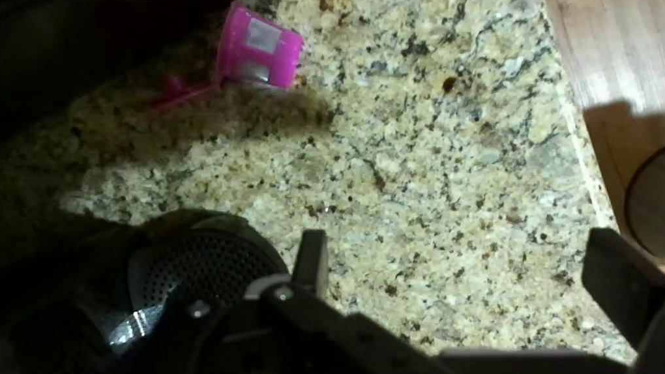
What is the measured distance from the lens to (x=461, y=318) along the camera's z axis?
354 millimetres

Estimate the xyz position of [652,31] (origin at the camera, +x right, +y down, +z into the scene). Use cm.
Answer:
(71.2, -34.7, 102.4)

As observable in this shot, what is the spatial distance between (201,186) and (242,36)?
127 millimetres

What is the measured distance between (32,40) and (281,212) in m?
0.19

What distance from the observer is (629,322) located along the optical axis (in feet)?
0.42

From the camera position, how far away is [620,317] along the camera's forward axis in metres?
0.13

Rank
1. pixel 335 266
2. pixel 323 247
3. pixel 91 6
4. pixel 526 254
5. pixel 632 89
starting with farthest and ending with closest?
pixel 632 89
pixel 335 266
pixel 526 254
pixel 91 6
pixel 323 247

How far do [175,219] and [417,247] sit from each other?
0.19 meters

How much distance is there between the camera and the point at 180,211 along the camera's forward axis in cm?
38.1

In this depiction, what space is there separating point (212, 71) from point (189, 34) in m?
0.03

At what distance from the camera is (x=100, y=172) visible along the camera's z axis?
0.39 meters

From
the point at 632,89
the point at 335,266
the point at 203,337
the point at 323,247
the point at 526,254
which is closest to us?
the point at 203,337

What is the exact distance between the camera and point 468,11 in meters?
0.31

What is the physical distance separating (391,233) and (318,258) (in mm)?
220

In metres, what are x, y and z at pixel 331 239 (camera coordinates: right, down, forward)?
(0.000, 0.040, 0.361)

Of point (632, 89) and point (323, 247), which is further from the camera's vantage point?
point (632, 89)

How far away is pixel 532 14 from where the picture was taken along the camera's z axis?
30.0 cm

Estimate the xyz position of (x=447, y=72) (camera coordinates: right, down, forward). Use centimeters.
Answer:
(7.7, -7.7, 31.8)

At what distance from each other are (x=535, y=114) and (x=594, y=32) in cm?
91.3

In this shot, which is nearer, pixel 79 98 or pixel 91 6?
pixel 91 6

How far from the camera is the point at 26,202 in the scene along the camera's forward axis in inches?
15.79

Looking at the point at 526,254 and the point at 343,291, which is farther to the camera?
the point at 343,291

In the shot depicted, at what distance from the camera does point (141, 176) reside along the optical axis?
0.38m
